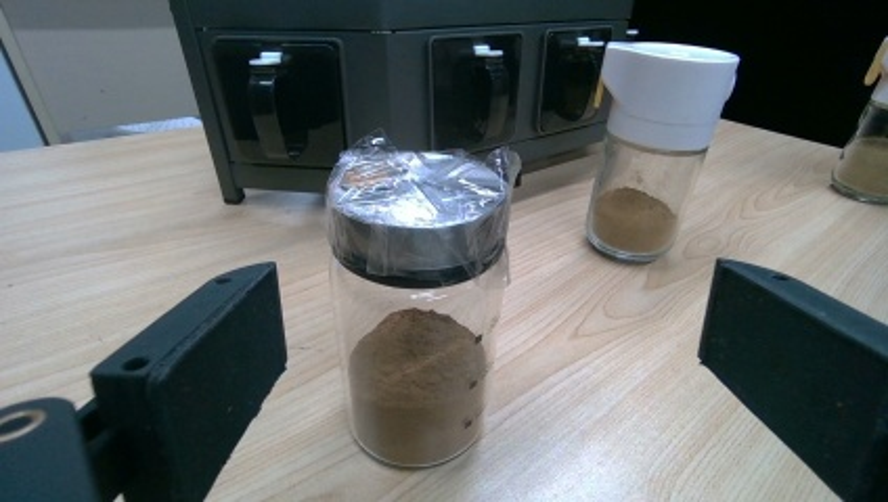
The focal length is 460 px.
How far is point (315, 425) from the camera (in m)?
0.198
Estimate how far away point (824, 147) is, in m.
0.570
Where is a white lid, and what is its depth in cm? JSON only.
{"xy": [667, 78], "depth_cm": 25.3}
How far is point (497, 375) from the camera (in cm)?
22.9
